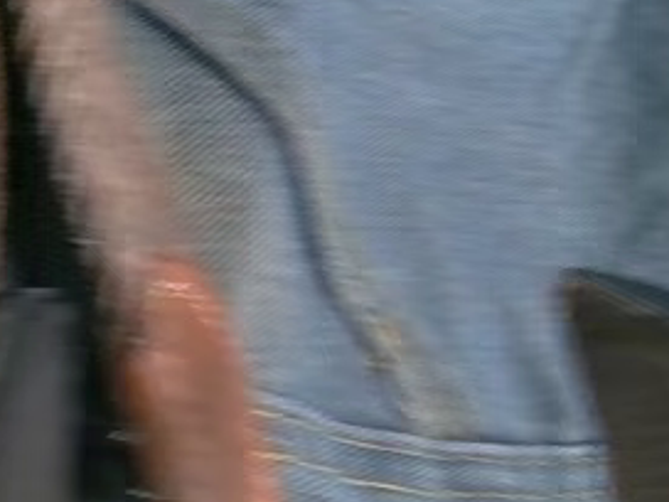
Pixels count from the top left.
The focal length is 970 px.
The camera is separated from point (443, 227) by 18.6 cm.
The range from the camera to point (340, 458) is 15.9 cm.
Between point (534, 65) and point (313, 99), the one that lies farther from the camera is point (534, 65).
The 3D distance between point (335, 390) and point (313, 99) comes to 5.0 cm.
